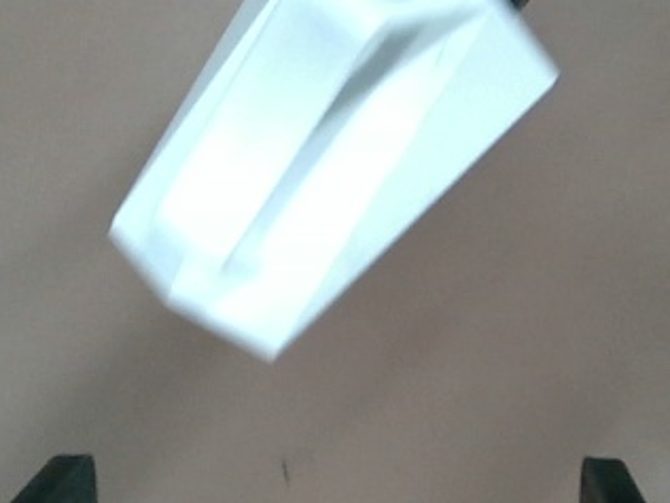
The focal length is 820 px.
- Range to the spot at pixel (380, 119), in centimetres? Digits only.
= 19.2
- Judging from the image, how far is the spot at pixel (331, 448) from the spot at pixel (391, 440), in centimetres? Digits only.
= 4.7
- Distance from the spot at pixel (380, 119) to the spot at pixel (588, 26), in centimetres? Digits only.
= 55.9
